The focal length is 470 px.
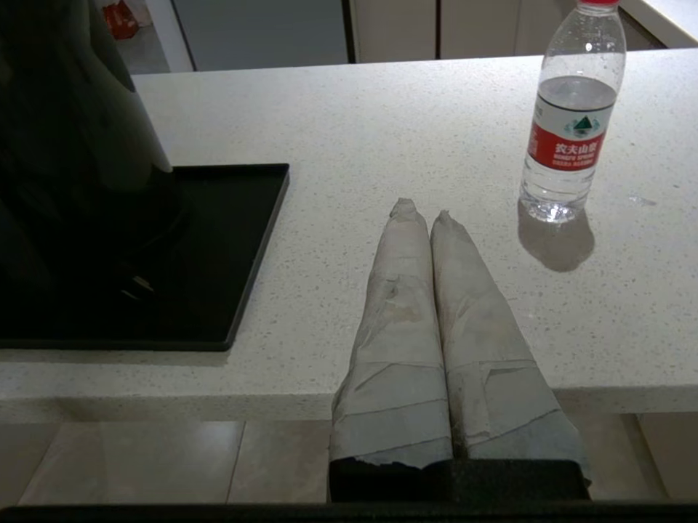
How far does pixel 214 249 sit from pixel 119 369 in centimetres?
13.2

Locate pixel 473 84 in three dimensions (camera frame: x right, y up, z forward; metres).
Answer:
(0.172, 0.244, 0.633)

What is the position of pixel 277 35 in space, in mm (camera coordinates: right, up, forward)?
(-247, 783, 1641)

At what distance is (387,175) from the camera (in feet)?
1.65

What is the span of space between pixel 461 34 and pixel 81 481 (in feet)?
5.71

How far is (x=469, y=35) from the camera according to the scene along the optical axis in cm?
163.1

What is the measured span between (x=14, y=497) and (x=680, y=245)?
145.8 cm

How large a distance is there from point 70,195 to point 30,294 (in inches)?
4.04

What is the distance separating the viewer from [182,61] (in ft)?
5.56

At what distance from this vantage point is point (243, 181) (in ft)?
1.70

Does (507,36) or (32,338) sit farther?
(507,36)

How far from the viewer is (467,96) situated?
612mm

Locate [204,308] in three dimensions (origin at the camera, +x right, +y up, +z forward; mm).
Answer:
(-118, -39, 393)

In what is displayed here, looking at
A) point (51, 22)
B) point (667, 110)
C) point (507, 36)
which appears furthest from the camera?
point (507, 36)

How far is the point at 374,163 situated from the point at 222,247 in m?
0.19

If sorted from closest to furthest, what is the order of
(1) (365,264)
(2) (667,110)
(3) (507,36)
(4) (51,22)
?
(4) (51,22) → (1) (365,264) → (2) (667,110) → (3) (507,36)

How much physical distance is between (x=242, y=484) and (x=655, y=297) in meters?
0.98

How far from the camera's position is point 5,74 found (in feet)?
1.08

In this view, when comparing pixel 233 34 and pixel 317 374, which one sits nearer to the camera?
pixel 317 374

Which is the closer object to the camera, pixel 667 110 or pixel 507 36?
pixel 667 110

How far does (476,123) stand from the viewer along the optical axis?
1.836 ft

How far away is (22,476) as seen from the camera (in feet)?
3.91

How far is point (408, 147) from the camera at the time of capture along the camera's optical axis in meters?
0.54
